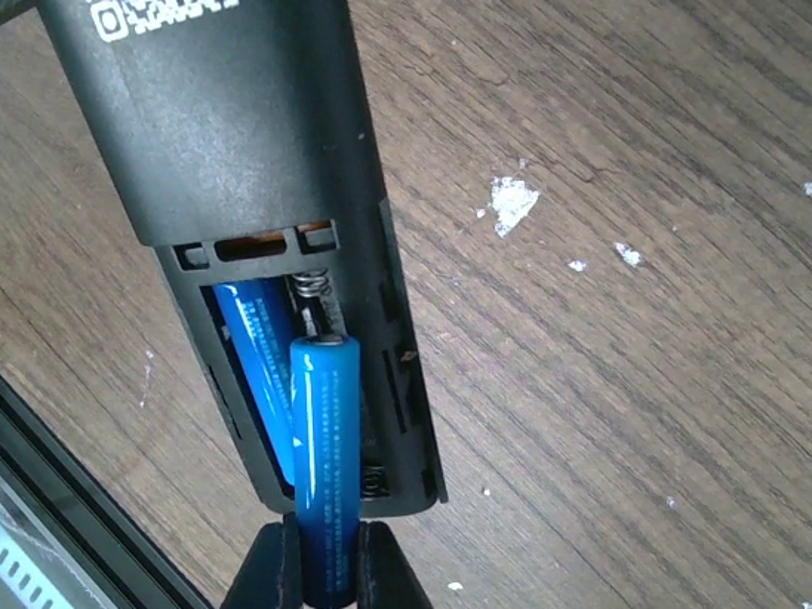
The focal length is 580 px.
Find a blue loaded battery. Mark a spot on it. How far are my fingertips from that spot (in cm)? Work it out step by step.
Where the fingertips would meet: at (355, 556), depth ≈ 9.5 cm
Blue loaded battery: at (326, 362), depth ≈ 8.3 cm
Ahead = object depth - fingertip depth = 8.3 - 9.5 = -1.2 cm
Right of the fingertips ≈ -0.4 cm
Down from the fingertips ≈ -3.2 cm
Straight-line distance = √(ahead² + right² + down²) = √((-1.2)² + (-0.4)² + (-3.2)²) = 3.4 cm
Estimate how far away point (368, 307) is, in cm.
8.6
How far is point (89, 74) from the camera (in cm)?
7.3
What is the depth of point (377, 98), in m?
0.215
